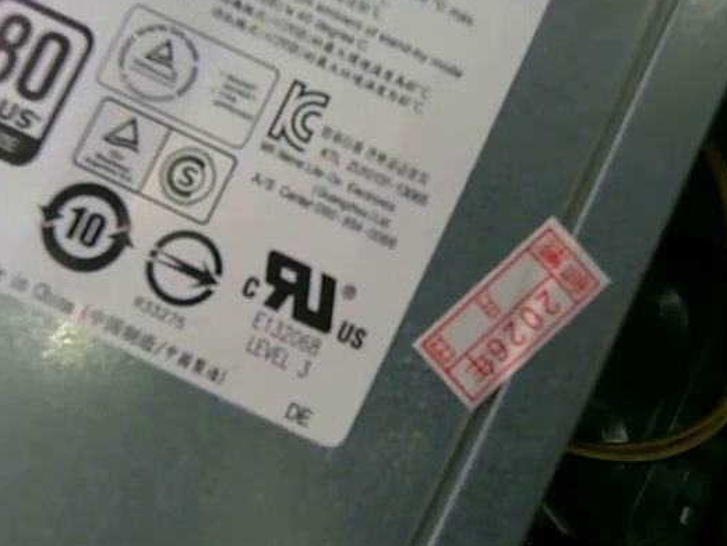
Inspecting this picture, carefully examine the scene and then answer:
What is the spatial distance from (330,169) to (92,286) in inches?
0.80

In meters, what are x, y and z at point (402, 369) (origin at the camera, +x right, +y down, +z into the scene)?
(0.003, 0.007, 0.043)

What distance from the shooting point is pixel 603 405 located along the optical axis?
0.199 m

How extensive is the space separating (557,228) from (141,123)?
34mm

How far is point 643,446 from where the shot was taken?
0.135m

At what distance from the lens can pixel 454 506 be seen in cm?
4.3

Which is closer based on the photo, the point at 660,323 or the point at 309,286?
the point at 309,286

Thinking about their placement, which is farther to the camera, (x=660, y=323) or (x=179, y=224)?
(x=660, y=323)

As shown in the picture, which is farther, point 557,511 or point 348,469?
point 557,511

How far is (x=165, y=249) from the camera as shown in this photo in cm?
4.2

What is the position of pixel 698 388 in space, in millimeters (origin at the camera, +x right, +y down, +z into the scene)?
(119, 41, 196)

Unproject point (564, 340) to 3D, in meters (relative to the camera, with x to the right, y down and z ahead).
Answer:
(0.016, 0.005, 0.043)

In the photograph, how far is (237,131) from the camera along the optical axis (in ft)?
0.140

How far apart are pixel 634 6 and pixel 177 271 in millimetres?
42

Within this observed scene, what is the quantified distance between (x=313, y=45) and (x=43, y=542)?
43 mm

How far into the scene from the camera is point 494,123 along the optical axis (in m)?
0.044

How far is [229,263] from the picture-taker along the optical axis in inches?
1.67

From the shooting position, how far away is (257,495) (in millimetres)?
42

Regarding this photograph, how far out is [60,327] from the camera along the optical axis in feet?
0.137

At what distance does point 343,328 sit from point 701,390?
19.8cm
